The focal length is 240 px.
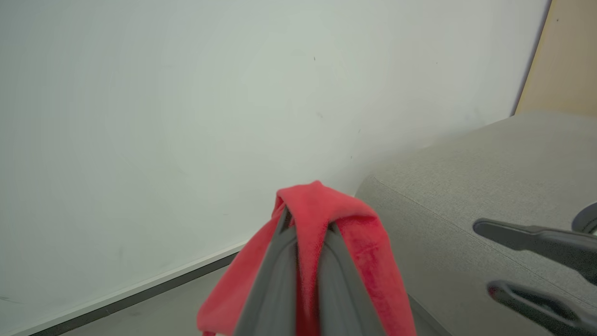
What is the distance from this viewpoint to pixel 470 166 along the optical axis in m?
0.568

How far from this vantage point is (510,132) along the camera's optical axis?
2.387 feet

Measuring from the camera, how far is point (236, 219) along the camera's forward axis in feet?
2.426

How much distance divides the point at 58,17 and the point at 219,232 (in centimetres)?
60.5

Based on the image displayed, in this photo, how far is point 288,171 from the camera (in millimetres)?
762

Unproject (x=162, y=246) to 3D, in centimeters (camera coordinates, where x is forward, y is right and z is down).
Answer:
(66.0, -39.2, 22.5)

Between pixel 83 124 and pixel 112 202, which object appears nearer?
pixel 83 124

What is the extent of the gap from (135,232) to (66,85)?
0.372 meters

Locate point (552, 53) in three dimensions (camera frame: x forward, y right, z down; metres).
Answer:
(0.974, 1.121, -0.509)

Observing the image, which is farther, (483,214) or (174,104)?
(174,104)

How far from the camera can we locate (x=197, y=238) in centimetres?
70.2

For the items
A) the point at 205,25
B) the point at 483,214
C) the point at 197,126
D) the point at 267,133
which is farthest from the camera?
the point at 267,133

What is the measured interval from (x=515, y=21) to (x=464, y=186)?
0.997m

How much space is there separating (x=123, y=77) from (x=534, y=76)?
1.597 metres

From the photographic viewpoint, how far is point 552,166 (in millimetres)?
516

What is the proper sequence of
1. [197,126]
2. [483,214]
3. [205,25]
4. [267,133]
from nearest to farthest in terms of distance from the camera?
[483,214] < [205,25] < [197,126] < [267,133]

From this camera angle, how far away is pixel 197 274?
29.29 inches

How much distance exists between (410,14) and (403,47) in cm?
9.2

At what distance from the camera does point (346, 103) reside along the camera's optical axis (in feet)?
2.492

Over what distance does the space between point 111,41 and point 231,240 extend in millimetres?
598

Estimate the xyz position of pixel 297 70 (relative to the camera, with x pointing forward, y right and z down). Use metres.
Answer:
(0.646, -0.002, -0.264)

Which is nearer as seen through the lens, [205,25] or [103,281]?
[205,25]

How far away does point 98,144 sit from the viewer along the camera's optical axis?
0.504m
